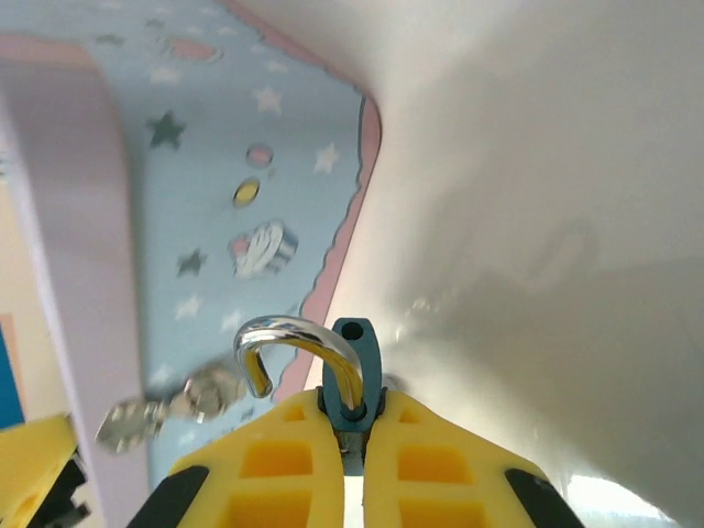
I want the one farther from the camera, the point at (389, 361) or the point at (336, 339). Reply in plain English.
Answer:
The point at (389, 361) is farther.
The point at (682, 229) to the point at (389, 361), how far (inches)? Reply in plain English.
Answer:
approx 3.1 inches
How far apart are the point at (377, 171) and the point at (253, 183) in real space, point to point (inches)? Reply in plain English.
Answer:
Looks like 1.4 inches.
